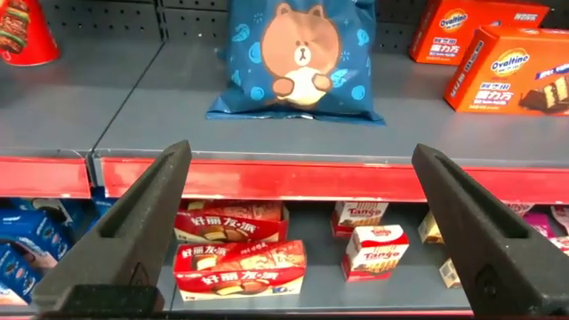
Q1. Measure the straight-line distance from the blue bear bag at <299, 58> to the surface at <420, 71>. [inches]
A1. Straight line: 10.4 inches.

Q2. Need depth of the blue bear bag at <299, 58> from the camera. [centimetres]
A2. Close to 32.4 centimetres.

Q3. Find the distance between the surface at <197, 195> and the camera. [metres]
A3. Depth: 0.301 metres.

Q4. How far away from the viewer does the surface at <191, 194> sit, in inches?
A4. Estimated at 11.8 inches.

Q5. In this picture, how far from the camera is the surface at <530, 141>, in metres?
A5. Maybe 0.342 metres.

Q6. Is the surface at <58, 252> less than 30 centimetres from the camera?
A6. no

